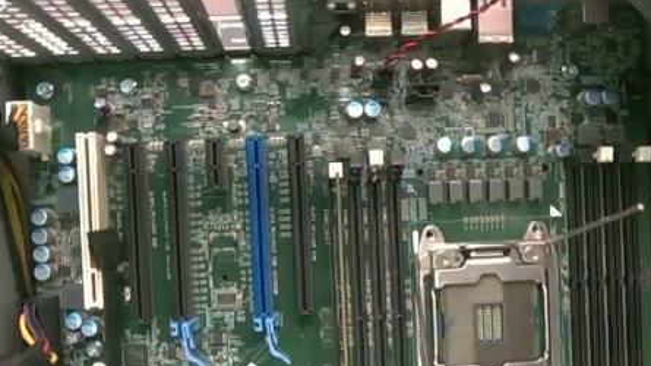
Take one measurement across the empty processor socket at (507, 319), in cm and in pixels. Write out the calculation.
Actual span ≈ 7.4 cm
Endpoints: (419, 325), (559, 317)
Apparent span = sqrt((559 - 419)^2 + (325 - 317)^2) = 140 px
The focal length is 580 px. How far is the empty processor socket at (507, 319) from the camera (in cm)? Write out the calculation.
Distance from the camera = focal length * actual span / apparent span = 580 * 7.4 / 140 = 30.7 cm
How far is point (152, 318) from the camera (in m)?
0.29
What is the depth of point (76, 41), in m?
0.26
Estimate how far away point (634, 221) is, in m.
0.30
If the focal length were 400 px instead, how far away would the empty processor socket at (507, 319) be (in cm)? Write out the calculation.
Distance from the camera = focal length * actual span / apparent span = 400 * 7.4 / 140 = 21.1 cm
